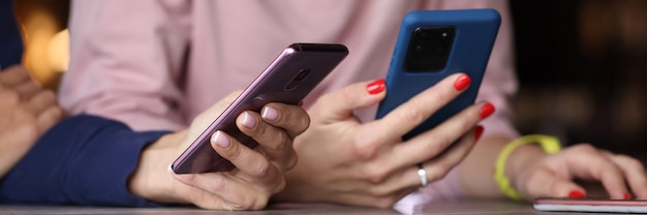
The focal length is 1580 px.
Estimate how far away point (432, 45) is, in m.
1.22
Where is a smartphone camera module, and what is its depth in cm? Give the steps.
Position in the image: (429, 49)
Edges: (407, 70), (453, 27)
Size in pixels = √((453 − 407)² + (70 − 27)²) = 63 px
Real size ≈ 4.8 cm
Distance from the camera = focal length × real size ÷ size in pixels = 1580 × 4.8 ÷ 63 = 120.4 cm
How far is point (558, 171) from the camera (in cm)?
139.1
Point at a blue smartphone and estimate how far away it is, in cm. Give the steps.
Position in the image: (439, 58)
Edges: (379, 118), (486, 8)
Size in pixels = √((486 − 379)² + (118 − 8)²) = 153 px
Real size ≈ 11.8 cm
Distance from the camera = focal length × real size ÷ size in pixels = 1580 × 11.8 ÷ 153 = 121.9 cm
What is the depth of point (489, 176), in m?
1.48
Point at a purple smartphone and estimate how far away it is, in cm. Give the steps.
Position in the image: (262, 93)
Edges: (175, 172), (344, 45)
Size in pixels = √((344 − 175)² + (172 − 45)²) = 211 px
Real size ≈ 14.9 cm
Distance from the camera = focal length × real size ÷ size in pixels = 1580 × 14.9 ÷ 211 = 111.6 cm
